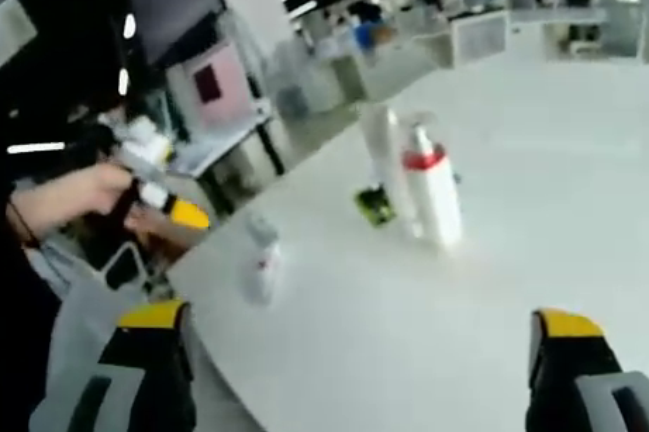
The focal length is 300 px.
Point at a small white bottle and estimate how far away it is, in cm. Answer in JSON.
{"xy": [425, 162], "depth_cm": 29.6}
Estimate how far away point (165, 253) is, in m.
1.49
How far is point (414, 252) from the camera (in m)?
0.36
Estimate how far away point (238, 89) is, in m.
0.75
